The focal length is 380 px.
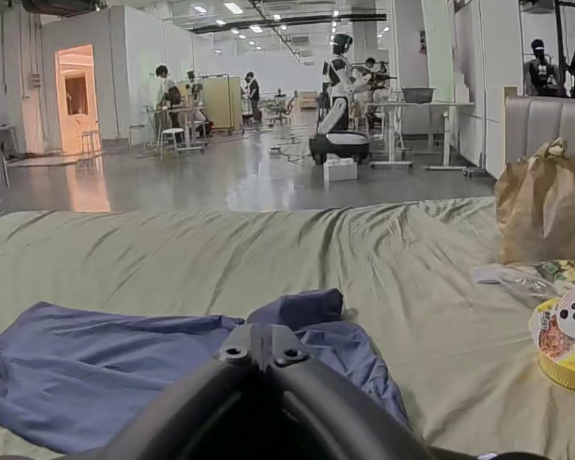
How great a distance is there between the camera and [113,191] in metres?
3.88

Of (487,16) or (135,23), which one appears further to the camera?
(135,23)

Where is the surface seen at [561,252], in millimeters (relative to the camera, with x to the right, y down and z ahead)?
(554, 67, 637)

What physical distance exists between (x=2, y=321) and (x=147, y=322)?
1.029ft

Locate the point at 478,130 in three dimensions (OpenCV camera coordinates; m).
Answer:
(1.972, -0.950, 3.444)

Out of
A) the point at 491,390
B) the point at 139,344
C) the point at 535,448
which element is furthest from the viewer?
the point at 139,344

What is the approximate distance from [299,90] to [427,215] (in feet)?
22.98

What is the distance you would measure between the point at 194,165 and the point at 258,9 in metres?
4.38

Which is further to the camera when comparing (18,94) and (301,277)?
(18,94)

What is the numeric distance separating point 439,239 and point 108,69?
7.58 metres

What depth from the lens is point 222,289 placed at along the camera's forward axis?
76.1cm

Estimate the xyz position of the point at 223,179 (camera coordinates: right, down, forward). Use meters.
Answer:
(-0.714, -0.560, 4.129)

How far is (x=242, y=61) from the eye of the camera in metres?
7.27

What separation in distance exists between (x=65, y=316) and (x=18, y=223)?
807mm

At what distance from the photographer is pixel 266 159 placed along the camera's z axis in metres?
5.00

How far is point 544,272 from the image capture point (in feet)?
2.13

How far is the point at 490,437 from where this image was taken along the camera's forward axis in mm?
372

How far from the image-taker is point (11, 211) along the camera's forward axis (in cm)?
257.0

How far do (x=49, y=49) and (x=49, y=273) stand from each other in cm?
801.3

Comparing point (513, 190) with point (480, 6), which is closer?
point (513, 190)

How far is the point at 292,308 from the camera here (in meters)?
0.60

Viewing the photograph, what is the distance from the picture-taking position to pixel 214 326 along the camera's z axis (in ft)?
2.01

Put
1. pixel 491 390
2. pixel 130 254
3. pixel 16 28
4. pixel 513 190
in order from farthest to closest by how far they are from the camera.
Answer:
pixel 16 28 > pixel 130 254 > pixel 513 190 > pixel 491 390
